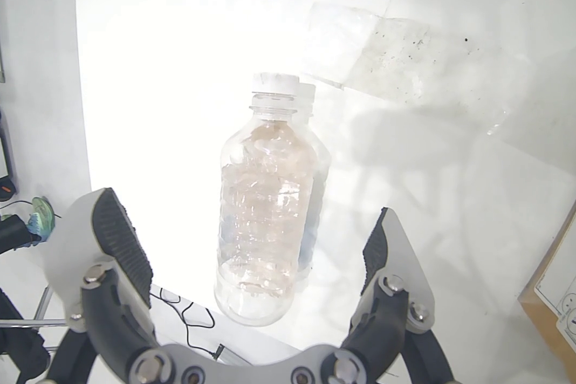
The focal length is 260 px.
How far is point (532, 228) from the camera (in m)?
0.156
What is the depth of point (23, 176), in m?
1.456
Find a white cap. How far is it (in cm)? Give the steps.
Location: (266, 83)
Edges: (252, 82), (298, 85)
Size in the image = √((298 - 252)² + (85 - 82)²) = 46 px
Actual size ≈ 2.8 cm
Depth = focal length × actual size / size in the image = 260 × 2.8 / 46 = 15.8 cm
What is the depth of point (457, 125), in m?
0.156
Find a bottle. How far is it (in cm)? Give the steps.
Location: (268, 160)
Edges: (241, 322), (283, 74)
Size in the image = √((283 - 241)² + (322 - 74)²) = 252 px
Actual size ≈ 17.2 cm
Depth = focal length × actual size / size in the image = 260 × 17.2 / 252 = 17.7 cm
